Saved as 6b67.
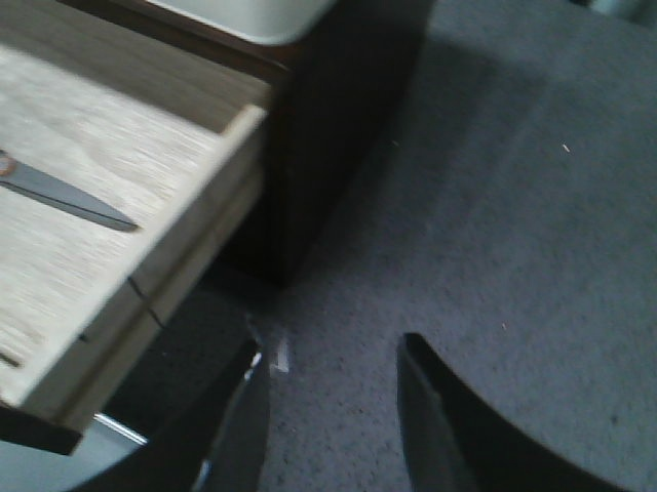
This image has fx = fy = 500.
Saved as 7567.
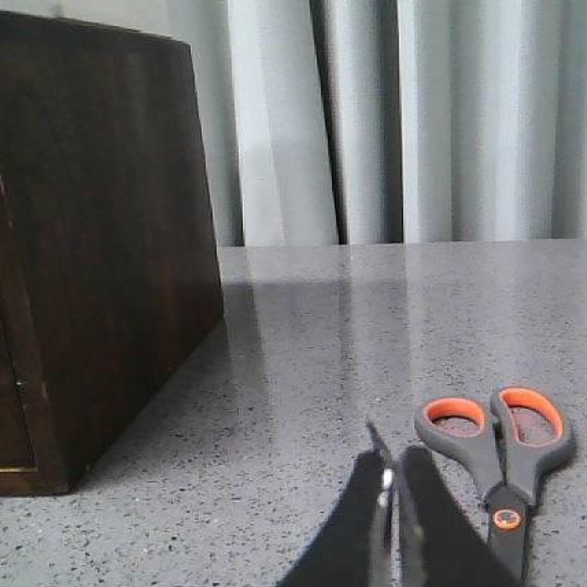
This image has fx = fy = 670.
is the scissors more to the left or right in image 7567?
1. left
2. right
2
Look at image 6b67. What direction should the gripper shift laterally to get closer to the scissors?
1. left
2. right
1
